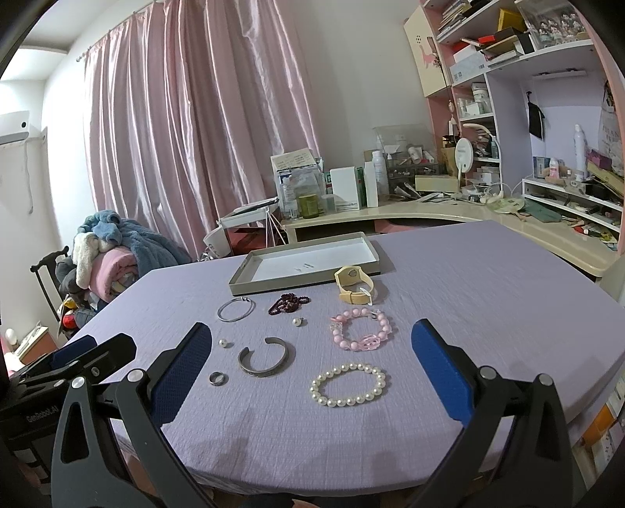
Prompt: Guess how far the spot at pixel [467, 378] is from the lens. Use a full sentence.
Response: The depth at the spot at pixel [467, 378] is 6.0 cm.

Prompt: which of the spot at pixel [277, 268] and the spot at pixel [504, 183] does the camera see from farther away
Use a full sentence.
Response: Between the spot at pixel [277, 268] and the spot at pixel [504, 183], the more distant from the lens is the spot at pixel [504, 183].

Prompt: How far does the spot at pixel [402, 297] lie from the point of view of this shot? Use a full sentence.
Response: Relative to the camera, the spot at pixel [402, 297] sits at a depth of 35.3 cm.

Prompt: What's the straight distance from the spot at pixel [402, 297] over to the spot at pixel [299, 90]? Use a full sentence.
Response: The distance separating the spot at pixel [402, 297] and the spot at pixel [299, 90] is roughly 116.7 cm.

